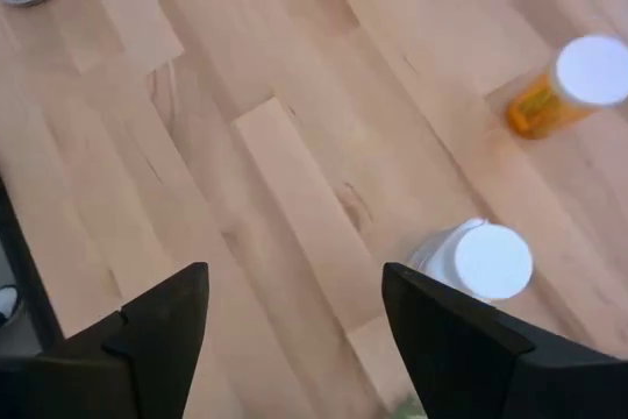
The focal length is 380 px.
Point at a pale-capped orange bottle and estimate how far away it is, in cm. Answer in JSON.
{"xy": [586, 83], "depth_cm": 22.3}
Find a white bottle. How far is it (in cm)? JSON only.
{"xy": [475, 257], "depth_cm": 19.7}
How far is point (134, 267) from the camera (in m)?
0.304
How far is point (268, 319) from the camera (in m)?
0.285
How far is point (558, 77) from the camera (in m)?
0.226
